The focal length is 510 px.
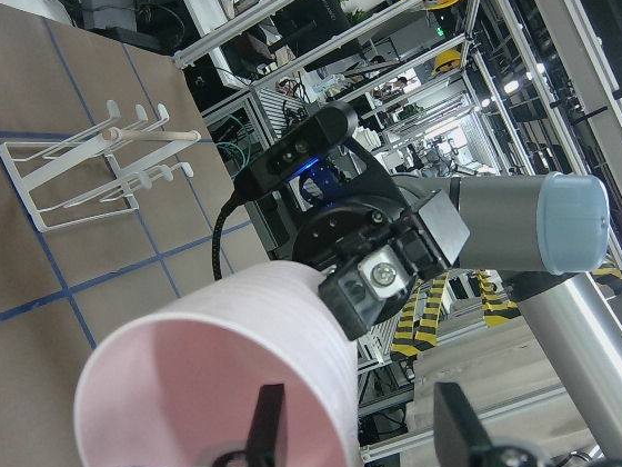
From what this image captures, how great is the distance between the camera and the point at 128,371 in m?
0.176

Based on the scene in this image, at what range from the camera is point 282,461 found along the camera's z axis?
12.8 centimetres

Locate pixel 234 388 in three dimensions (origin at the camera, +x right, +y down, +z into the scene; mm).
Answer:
(-30, 62, 208)

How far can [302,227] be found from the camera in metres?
0.292

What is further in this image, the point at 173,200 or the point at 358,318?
the point at 173,200

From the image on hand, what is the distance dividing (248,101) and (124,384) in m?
1.924

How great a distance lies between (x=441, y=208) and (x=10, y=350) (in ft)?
1.865

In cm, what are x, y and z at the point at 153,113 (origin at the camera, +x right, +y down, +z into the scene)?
(-34.7, -26.4, 114.4)

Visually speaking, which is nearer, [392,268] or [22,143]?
[392,268]

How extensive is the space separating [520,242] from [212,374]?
260 millimetres

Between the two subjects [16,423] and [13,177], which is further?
[13,177]

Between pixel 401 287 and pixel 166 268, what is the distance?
0.817 meters

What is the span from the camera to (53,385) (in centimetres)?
63.6

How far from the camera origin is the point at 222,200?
128.6cm

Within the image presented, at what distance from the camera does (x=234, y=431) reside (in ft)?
0.672

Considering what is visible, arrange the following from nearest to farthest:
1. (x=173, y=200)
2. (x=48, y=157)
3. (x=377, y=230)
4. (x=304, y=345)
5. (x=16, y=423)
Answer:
(x=304, y=345)
(x=377, y=230)
(x=16, y=423)
(x=48, y=157)
(x=173, y=200)

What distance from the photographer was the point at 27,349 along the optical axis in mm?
623

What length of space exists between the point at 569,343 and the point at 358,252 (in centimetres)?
33.0

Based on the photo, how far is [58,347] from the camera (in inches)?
26.19

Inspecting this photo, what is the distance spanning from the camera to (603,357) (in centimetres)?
46.3

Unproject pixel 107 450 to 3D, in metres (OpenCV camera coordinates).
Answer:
(-0.066, 0.070, 0.168)

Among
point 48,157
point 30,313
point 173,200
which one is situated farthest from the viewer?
point 173,200

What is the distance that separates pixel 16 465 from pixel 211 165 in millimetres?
867
